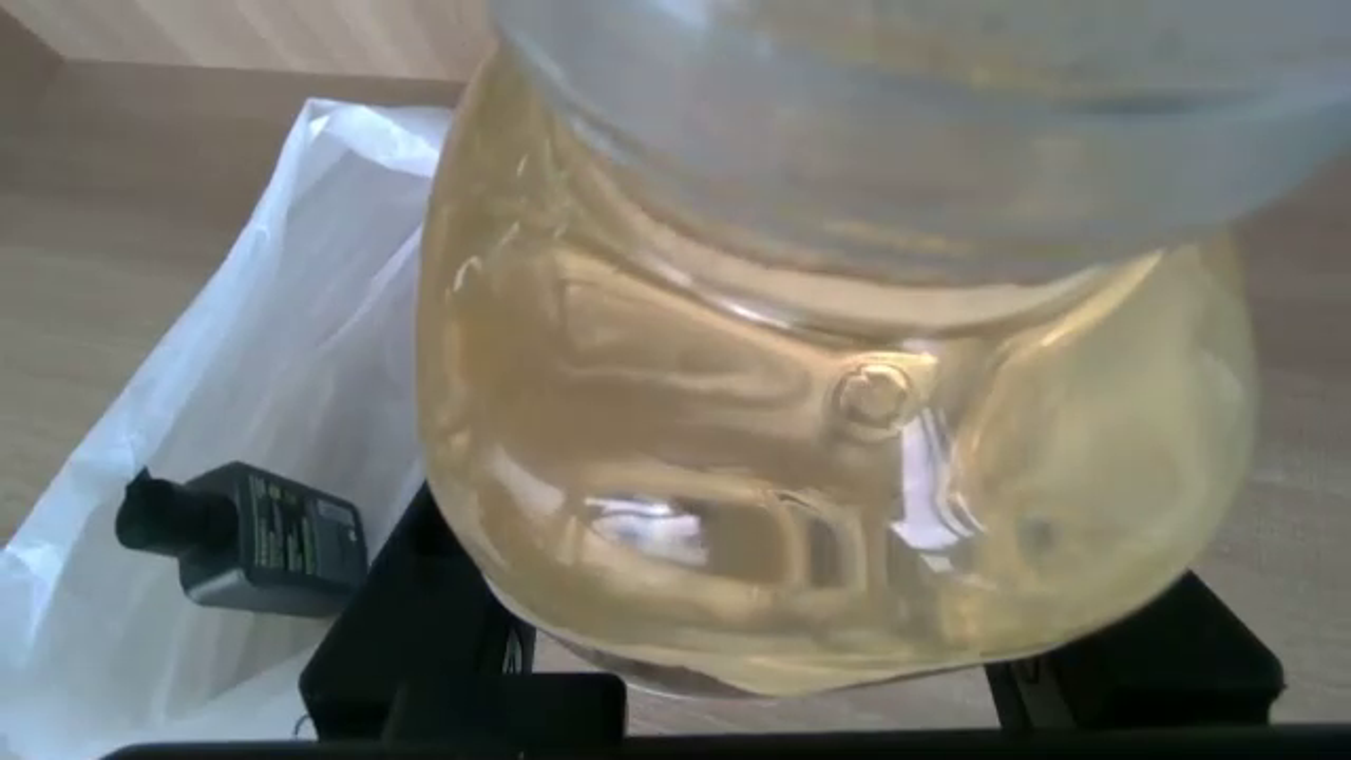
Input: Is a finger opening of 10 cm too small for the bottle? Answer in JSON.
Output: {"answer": false}
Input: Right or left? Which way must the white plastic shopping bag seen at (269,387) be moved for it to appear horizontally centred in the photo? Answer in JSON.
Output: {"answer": "right"}
